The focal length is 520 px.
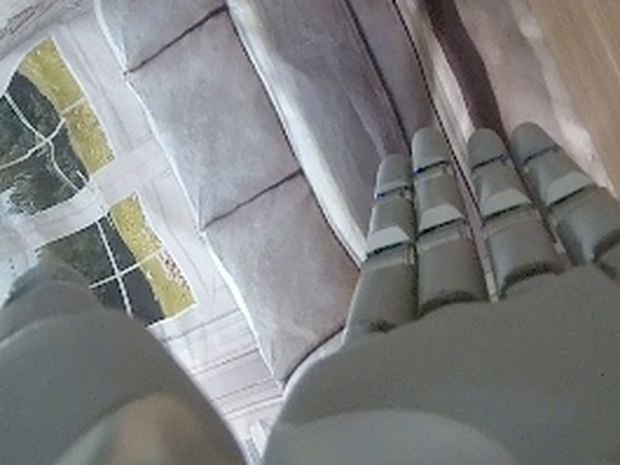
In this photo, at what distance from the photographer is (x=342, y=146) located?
22.33 inches

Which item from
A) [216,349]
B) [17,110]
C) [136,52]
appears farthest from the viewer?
[17,110]

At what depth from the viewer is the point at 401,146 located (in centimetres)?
57.1

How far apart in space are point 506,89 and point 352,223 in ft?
0.728

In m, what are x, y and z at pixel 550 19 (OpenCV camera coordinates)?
(0.244, -0.198, 0.480)

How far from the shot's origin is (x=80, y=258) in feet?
2.532

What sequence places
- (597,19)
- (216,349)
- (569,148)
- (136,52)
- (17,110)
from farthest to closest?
(17,110), (216,349), (136,52), (569,148), (597,19)

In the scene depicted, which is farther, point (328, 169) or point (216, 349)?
point (216, 349)

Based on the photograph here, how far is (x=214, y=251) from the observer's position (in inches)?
25.19

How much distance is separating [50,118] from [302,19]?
1.180 feet

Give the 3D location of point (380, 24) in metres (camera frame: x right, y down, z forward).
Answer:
(0.080, -0.213, 0.557)

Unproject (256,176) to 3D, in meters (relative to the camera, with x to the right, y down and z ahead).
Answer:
(-0.056, -0.060, 0.604)

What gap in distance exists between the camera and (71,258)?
2.539ft

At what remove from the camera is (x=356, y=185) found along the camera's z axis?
22.43 inches

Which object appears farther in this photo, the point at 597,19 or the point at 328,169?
the point at 328,169

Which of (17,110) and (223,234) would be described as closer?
(223,234)

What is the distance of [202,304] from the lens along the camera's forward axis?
0.681 meters

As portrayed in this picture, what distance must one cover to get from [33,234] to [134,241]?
18.0 centimetres

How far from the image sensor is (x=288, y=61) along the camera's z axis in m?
0.570

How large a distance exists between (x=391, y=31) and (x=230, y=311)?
0.356 m

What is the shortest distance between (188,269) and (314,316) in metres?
0.174

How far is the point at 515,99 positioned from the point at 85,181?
0.554 meters

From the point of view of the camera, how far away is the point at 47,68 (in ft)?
2.205
